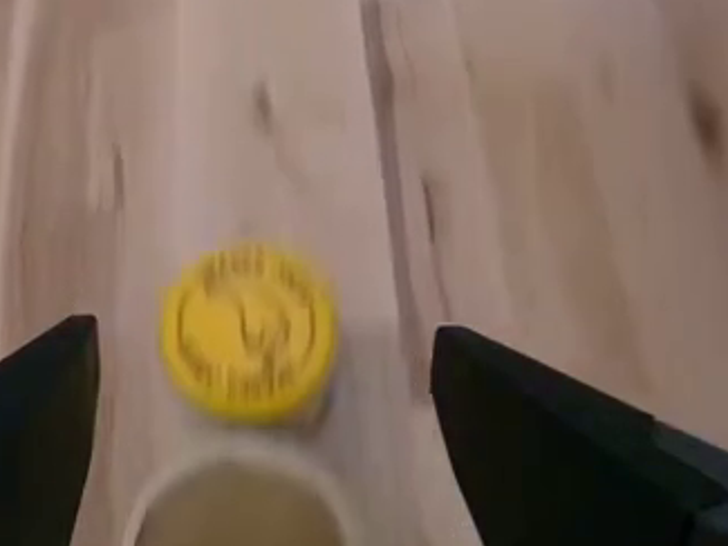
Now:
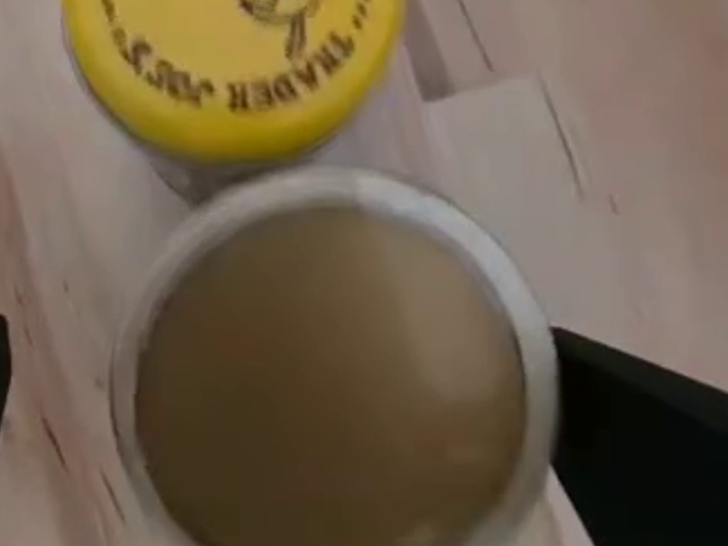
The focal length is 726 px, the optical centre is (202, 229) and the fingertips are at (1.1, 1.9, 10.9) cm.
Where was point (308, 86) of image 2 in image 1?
[268, 389]
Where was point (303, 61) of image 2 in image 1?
[269, 374]
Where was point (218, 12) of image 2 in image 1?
[232, 339]
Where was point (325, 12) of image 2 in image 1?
[287, 350]
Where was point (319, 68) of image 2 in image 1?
[276, 380]
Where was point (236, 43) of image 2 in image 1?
[237, 357]
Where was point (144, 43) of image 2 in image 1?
[191, 345]
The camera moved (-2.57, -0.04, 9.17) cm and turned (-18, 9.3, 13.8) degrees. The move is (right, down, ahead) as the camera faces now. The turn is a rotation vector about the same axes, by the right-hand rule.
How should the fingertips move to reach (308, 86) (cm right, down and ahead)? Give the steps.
Same point in image 1: (268, 389)
Lens distortion: small
Without the rotation = (268, 389) rotated by (18, -9.3, -13.8) degrees = (158, 154)
Disparity in x = 158 − 308 = -150 px
Pixels from centre = 158 − 202 = -44 px
Depth = (focal length × move right − pixels from centre × move ahead) ÷ disparity = (726 × (-2.57) − (-44) × 9.17) ÷ (-150) = (-1865.82 − (-403.48)) ÷ (-150) = -1462.34 ÷ (-150) = 9.7 cm
Right of the camera = (x − centre x) × depth ÷ focal length = (308 − 202) × 9.7 ÷ 726 = 1.4 cm
Down from the camera = (y − centre y) × depth ÷ focal length = (86 − 229) × 9.7 ÷ 726 = -1.9 cm
From the fingertips = (right, down, depth) − fingertips = (1.4, -1.9, 9.7) − (1.1, 1.9, 10.9) = (0.3, -3.8, -1.2) cm
Between the fingers? no
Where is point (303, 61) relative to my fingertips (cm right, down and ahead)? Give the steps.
Same point in image 1: (269, 374)
Lens distortion: small
Without the rotation = (269, 374) rotated by (18, -9.3, -13.8) degrees = (156, 140)
Disparity in x = 156 − 303 = -147 px
Pixels from centre = 156 − 202 = -46 px
Depth = (focal length × move right − pixels from centre × move ahead) ÷ disparity = (726 × (-2.57) − (-46) × 9.17) ÷ (-147) = (-1865.82 − (-421.82)) ÷ (-147) = -1444 ÷ (-147) = 9.8 cm
Right of the camera = (x − centre x) × depth ÷ focal length = (303 − 202) × 9.8 ÷ 726 = 1.4 cm
Down from the camera = (y − centre y) × depth ÷ focal length = (61 − 229) × 9.8 ÷ 726 = -2.3 cm
From the fingertips = (right, down, depth) − fingertips = (1.4, -2.3, 9.8) − (1.1, 1.9, 10.9) = (0.3, -4.2, -1.1) cm
Between the fingers? no
